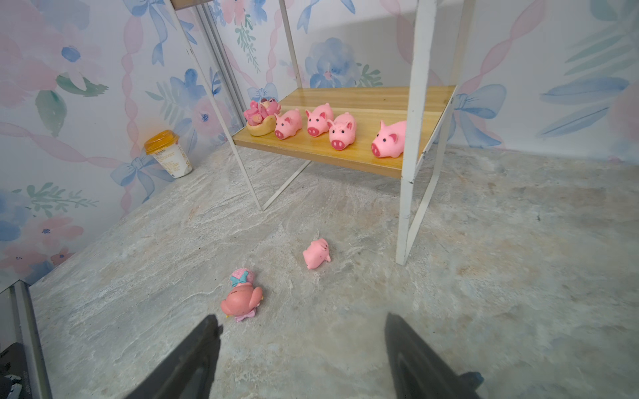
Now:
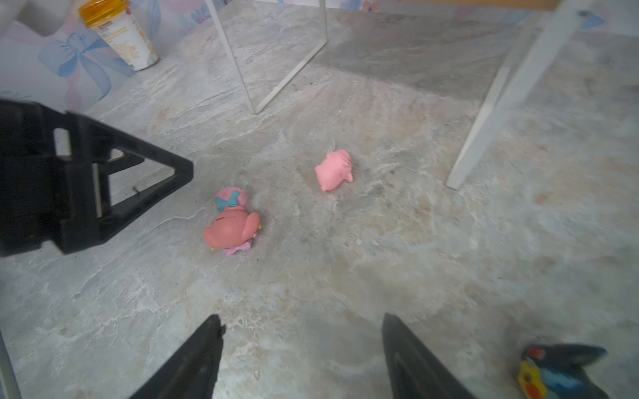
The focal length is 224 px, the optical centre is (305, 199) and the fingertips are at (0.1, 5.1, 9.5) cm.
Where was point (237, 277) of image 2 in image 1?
[244, 339]
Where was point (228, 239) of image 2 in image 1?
[238, 308]
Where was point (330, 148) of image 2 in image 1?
[315, 236]
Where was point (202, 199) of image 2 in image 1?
[220, 278]
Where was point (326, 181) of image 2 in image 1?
[310, 262]
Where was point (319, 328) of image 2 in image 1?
[304, 378]
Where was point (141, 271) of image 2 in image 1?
[170, 337]
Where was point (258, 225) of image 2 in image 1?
[261, 297]
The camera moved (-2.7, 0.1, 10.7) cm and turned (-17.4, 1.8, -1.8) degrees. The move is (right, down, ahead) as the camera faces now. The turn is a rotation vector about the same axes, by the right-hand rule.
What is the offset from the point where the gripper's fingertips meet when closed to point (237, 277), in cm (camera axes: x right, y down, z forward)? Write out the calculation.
Match in image 1: (244, 339)
Lens distortion: small, but non-square pixels can throw off triangulation
Depth by eye ~ 22.9 cm
Right of the camera ~ -6.9 cm
Down from the camera ~ 7.4 cm
From the fingertips = (right, down, depth) - fingertips = (-6.9, 7.4, 22.9) - (0.1, 5.1, 9.5) = (-7.0, 2.3, 13.4) cm
Is that point where the fingertips would close? no
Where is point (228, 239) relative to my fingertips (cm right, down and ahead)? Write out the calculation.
Match in image 1: (238, 308)
Lens distortion: small
Without the rotation = (238, 308) rotated by (17.4, -1.8, 1.8) degrees = (235, 231)
Shift in y = 231 - 239 = -8 px, too small to triangulate
Depth by eye ~ 21.9 cm
Right of the camera ~ -7.5 cm
Down from the camera ~ 3.6 cm
From the fingertips = (right, down, depth) - fingertips = (-7.5, 3.6, 21.9) - (0.1, 5.1, 9.5) = (-7.6, -1.5, 12.4) cm
Is that point where the fingertips would close? no
